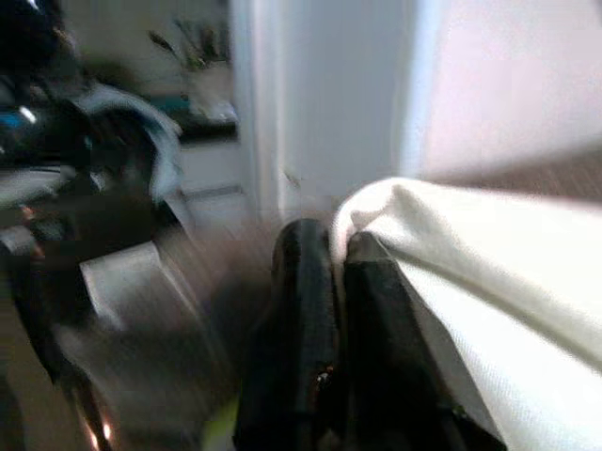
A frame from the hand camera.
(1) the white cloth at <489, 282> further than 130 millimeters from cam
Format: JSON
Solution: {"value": false}
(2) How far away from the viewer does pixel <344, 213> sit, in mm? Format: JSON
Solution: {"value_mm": 90}
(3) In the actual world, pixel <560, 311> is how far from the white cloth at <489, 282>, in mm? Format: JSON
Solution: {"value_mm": 14}
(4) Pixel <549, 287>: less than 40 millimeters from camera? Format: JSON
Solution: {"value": false}
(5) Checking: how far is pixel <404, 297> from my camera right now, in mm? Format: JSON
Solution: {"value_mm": 67}
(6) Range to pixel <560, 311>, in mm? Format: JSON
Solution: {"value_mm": 79}
